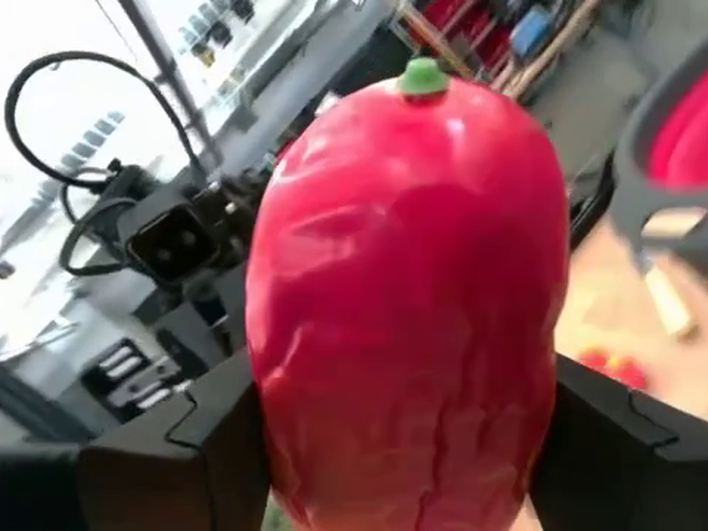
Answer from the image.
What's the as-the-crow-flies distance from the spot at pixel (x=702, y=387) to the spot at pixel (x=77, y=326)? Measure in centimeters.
513.5
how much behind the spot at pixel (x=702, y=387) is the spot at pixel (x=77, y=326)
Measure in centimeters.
414.6
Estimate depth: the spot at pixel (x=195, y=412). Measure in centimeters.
6.6
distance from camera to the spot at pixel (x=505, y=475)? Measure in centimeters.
8.1
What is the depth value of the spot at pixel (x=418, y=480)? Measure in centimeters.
8.0
